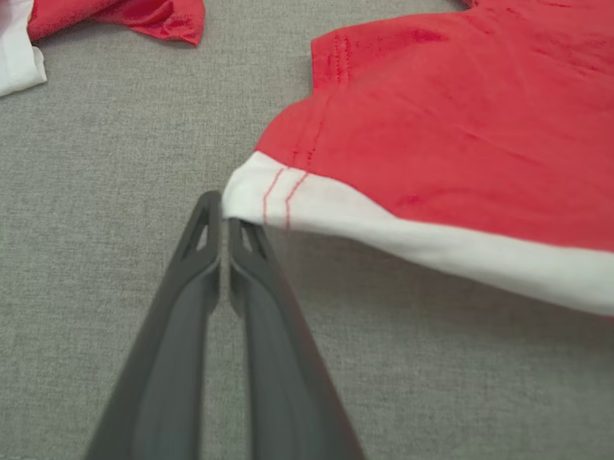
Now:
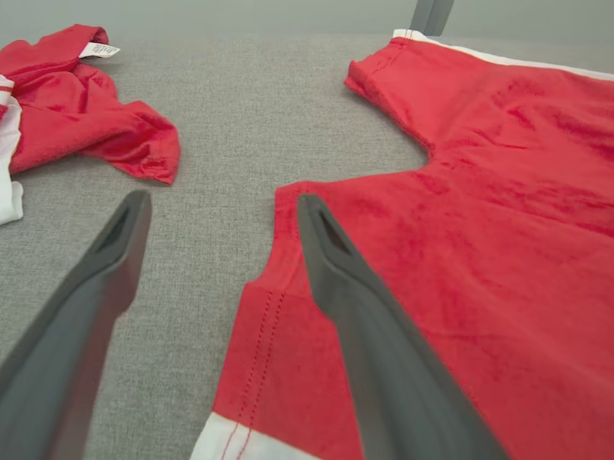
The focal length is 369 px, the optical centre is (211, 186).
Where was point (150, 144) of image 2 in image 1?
[173, 2]
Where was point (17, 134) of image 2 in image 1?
[30, 1]
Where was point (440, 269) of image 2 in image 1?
[480, 113]
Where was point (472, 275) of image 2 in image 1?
[512, 119]
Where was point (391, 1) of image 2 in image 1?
out of view
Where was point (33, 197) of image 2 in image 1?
[55, 63]
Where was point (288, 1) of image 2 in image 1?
out of view
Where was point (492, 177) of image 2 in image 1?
[536, 30]
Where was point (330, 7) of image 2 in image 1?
out of view
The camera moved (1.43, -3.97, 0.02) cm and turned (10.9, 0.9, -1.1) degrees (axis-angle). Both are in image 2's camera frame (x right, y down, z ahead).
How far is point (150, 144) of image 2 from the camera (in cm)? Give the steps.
Match in image 1: (173, 2)
Lens distortion: small
With the camera's turn undone = (173, 2) rotated by (-10.9, -0.9, 1.1) degrees = (173, 82)
Parallax in y = 82 - 144 = -62 px
Pixels from centre = 82 - 186 = -104 px
Depth = (focal length * move down - pixels from centre * move ahead) / parallax = (369 * (-3.97) - (-104) * 0.02) / (-62) = (-1464.93 - (-2.08)) / (-62) = -1462.85 / (-62) = 23.6 cm
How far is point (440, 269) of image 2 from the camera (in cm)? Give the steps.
Match in image 1: (480, 113)
Lens distortion: small
With the camera's turn undone = (480, 113) rotated by (-10.9, -0.9, 1.1) degrees = (467, 189)
Parallax in y = 189 - 269 = -80 px
Pixels from centre = 189 - 186 = 3 px
Depth = (focal length * move down - pixels from centre * move ahead) / parallax = (369 * (-3.97) - 3 * 0.02) / (-80) = (-1464.93 - 0.06) / (-80) = -1464.99 / (-80) = 18.3 cm
